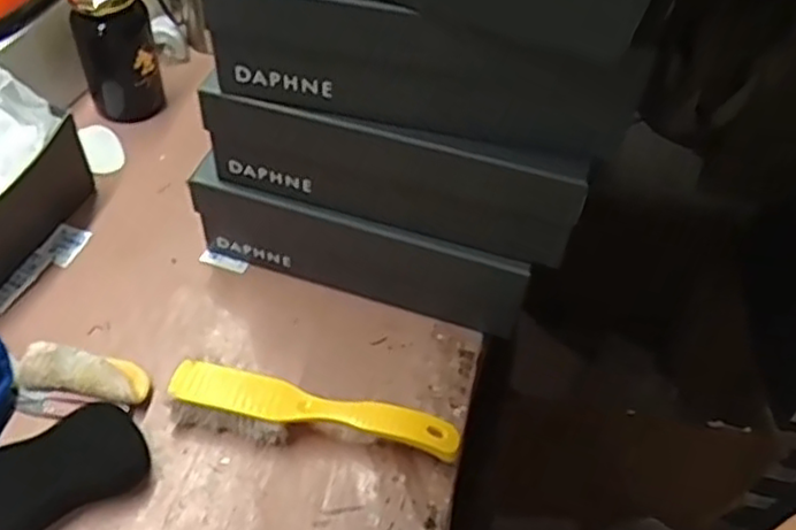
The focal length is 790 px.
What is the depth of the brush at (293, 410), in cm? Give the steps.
Edges: (172, 376), (461, 444)
True span parallel to the image plane ~ 23.1 cm
Span in pixels = sqrt((461 - 172)**2 + (444 - 376)**2) = 297 px
Distance = focal length * true span / span in pixels = 790 * 23.1 / 297 = 61.4 cm
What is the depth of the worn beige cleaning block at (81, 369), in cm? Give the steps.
Edges: (14, 364), (151, 383)
True span parallel to the image plane ~ 11.4 cm
Span in pixels = sqrt((151 - 14)**2 + (383 - 364)**2) = 138 px
Distance = focal length * true span / span in pixels = 790 * 11.4 / 138 = 65.3 cm
